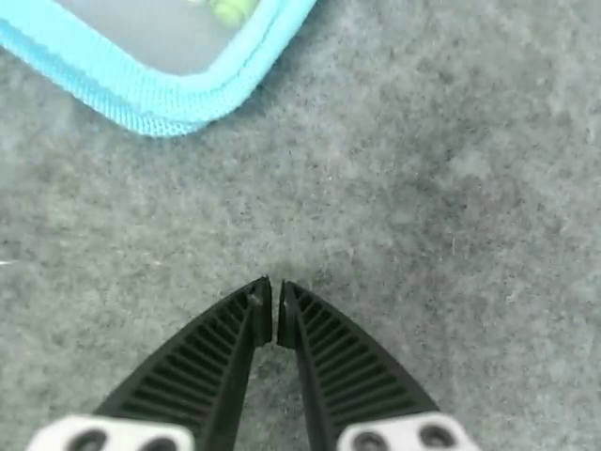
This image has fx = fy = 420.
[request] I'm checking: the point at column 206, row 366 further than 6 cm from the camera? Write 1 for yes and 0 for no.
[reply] 1
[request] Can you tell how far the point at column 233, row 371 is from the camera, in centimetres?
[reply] Approximately 9.3 cm.
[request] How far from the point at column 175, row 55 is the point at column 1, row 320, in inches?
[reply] That's roughly 3.6 in.
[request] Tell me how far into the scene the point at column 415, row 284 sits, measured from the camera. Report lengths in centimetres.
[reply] It's 14.4 cm away.
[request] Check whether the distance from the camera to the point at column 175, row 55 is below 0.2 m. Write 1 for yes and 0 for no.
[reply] 1
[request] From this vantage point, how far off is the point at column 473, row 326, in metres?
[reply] Estimated at 0.148 m.
